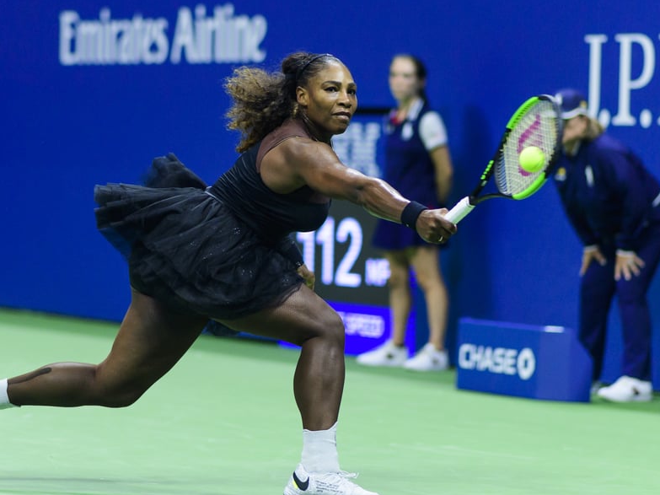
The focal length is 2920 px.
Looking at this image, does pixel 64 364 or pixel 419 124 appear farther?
pixel 419 124

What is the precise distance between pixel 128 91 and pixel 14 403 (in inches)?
528

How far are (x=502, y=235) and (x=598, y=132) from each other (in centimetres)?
248

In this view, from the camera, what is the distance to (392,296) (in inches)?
778

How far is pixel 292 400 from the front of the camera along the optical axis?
53.5ft

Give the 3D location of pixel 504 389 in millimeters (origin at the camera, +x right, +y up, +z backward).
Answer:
(1026, -832, -17176)

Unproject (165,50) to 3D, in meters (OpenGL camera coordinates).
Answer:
(-1.34, 1.60, -23.76)

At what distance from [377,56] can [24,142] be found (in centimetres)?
628

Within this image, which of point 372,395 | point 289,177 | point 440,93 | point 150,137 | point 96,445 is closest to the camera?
point 289,177

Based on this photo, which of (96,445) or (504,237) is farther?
(504,237)

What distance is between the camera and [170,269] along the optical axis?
1060cm

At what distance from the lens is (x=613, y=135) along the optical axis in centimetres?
1822

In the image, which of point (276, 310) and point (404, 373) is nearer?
point (276, 310)

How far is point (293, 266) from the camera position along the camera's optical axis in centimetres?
1090

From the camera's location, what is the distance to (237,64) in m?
22.6

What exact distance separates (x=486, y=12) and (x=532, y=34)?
598mm

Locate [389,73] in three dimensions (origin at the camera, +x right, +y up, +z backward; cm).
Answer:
(41, 119, -2001)

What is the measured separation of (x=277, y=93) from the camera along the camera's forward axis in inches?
429

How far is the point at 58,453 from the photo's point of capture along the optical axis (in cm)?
1259

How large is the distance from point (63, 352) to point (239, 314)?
9970 mm

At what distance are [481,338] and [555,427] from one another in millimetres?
2488

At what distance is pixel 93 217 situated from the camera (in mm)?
24722

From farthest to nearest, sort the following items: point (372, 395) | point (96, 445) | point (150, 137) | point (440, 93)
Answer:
point (150, 137) > point (440, 93) > point (372, 395) > point (96, 445)
